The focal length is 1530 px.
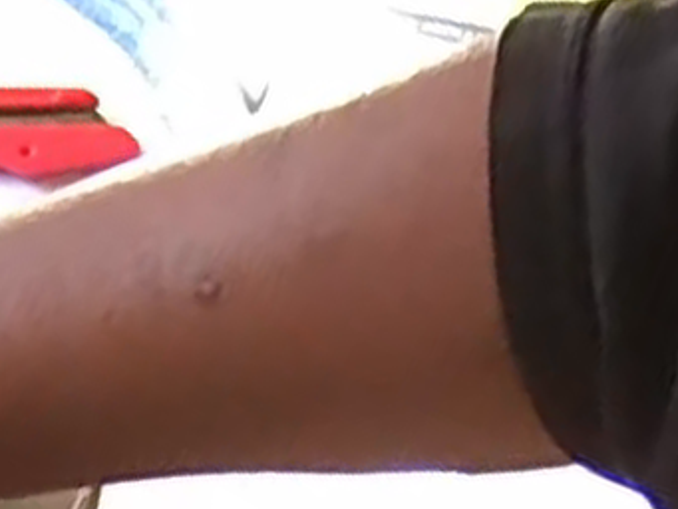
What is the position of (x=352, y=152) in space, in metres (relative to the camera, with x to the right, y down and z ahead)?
(0.002, -0.020, 0.306)

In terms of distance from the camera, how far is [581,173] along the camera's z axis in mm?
301

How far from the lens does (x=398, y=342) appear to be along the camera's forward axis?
0.995 ft

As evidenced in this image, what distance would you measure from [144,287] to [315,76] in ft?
3.547

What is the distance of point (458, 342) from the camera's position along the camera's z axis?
1.008 feet

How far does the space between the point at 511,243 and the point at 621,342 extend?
0.028 m

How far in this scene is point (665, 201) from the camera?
0.969ft

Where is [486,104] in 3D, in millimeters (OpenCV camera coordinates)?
(28, -30, 311)

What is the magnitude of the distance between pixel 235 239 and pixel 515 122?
5.9 cm

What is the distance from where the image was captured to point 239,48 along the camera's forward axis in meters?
1.368

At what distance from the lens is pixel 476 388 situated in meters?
0.316

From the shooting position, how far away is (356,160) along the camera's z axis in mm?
305

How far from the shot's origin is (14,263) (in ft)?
1.035

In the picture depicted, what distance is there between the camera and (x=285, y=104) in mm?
1376

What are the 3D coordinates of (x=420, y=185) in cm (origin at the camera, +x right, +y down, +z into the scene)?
(1.5, -1.3, 30.3)
